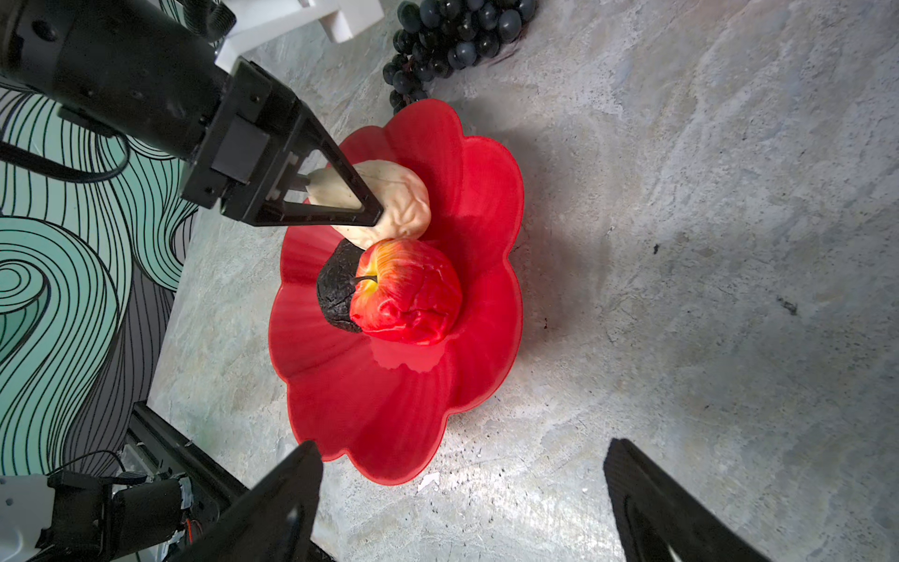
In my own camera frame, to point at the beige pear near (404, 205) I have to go up.
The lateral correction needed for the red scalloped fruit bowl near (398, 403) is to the left.
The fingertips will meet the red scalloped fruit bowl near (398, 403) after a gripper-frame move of 4.5 cm left, 9.2 cm down and 10.5 cm forward.
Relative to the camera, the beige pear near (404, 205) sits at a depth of 21.9 cm.
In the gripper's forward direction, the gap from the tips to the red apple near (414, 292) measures 10.8 cm.
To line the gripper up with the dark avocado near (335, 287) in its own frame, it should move 9.9 cm left and 3.0 cm down.
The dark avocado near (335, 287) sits 18.8 cm from the gripper's fingertips.
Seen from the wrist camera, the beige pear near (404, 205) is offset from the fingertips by 3.9 cm left.
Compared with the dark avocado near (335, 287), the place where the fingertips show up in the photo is lower.
